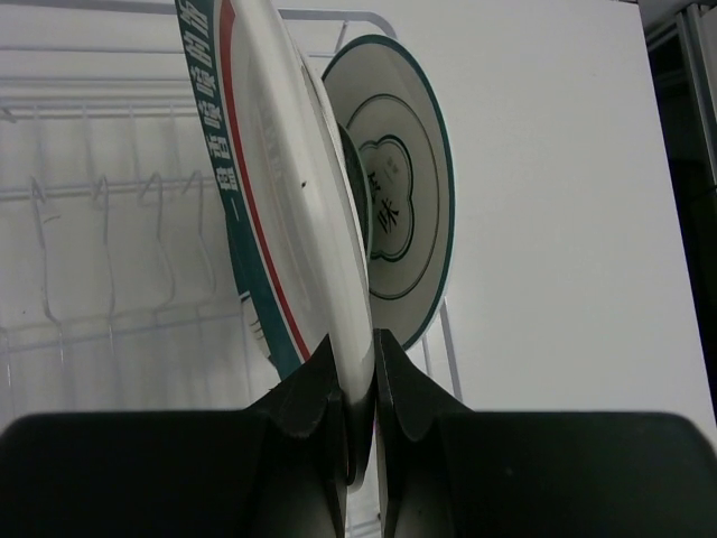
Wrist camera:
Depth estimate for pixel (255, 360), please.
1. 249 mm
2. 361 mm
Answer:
2
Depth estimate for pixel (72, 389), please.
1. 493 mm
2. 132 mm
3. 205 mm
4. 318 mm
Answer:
4
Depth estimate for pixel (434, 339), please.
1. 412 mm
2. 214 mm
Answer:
1
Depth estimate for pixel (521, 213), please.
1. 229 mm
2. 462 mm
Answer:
2
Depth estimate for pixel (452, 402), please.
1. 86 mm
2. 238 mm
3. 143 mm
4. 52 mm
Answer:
1
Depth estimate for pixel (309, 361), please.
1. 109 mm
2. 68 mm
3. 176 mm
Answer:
1
